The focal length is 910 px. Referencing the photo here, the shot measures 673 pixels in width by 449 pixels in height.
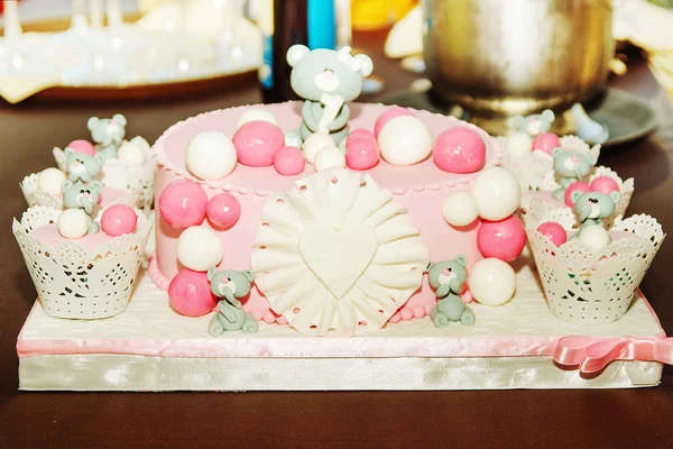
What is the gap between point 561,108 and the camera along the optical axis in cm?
118

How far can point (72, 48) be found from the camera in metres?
1.46

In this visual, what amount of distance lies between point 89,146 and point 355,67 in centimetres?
32

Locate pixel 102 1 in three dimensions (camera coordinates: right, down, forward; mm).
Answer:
(-533, -508, 2086)

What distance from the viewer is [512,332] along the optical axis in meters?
0.78

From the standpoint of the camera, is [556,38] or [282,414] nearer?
[282,414]

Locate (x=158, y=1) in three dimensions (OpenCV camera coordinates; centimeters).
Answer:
(-36, -46, 187)

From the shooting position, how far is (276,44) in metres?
1.31

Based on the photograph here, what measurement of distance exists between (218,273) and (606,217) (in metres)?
0.35

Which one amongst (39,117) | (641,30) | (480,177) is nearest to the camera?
(480,177)

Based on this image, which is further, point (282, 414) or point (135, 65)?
point (135, 65)

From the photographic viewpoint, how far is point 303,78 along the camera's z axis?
33.5 inches

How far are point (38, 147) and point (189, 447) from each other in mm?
671

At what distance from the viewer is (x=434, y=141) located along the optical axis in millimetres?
889

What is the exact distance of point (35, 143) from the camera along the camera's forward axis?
123cm

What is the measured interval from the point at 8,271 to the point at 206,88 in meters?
0.58

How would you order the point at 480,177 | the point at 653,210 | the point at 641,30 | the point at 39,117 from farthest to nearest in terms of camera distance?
the point at 641,30
the point at 39,117
the point at 653,210
the point at 480,177

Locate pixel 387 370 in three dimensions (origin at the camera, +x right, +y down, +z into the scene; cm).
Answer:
(4, 12, 76)

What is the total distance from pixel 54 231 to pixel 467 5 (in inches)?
22.0

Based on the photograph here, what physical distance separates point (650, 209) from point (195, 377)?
587mm

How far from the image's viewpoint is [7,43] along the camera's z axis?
1.47 metres

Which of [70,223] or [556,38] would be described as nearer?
[70,223]

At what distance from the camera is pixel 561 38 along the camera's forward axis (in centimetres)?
109
